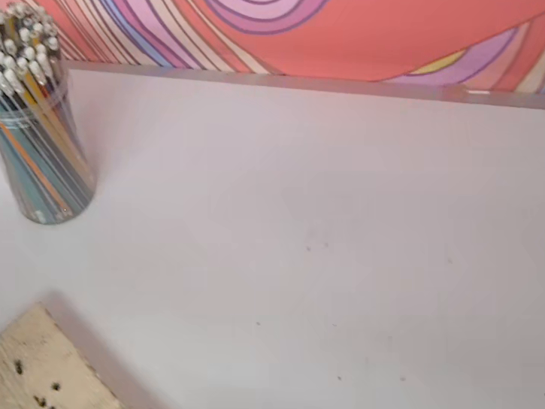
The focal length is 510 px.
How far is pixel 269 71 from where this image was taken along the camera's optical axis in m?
0.63

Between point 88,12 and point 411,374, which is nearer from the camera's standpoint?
point 411,374

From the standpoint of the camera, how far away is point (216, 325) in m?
0.44

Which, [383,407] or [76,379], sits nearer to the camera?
[76,379]

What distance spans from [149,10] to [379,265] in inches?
13.79

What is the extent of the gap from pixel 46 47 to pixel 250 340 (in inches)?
10.68

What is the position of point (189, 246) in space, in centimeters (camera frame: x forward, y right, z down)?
(47.2, -7.8, 3.7)

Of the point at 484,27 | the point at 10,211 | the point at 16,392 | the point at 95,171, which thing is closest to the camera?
the point at 16,392

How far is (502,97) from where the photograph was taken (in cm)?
62.5

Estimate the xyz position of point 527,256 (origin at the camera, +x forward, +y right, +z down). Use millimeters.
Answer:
(514, 199, 37)

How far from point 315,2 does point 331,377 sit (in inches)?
13.73

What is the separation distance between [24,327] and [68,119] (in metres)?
0.16

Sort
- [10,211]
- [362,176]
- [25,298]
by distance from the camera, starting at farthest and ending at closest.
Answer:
[362,176] → [10,211] → [25,298]

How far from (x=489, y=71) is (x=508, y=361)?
0.30 metres

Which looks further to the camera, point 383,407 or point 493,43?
point 493,43

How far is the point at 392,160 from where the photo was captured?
21.83 inches

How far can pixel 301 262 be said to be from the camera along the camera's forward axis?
47.9 centimetres

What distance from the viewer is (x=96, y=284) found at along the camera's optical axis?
436mm

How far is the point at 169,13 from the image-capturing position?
0.57 meters

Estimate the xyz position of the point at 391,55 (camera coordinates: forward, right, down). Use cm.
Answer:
(61.2, 12.0, -15.4)

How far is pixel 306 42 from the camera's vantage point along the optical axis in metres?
0.60

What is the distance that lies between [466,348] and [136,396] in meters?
0.26

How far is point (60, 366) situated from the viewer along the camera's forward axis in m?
0.36
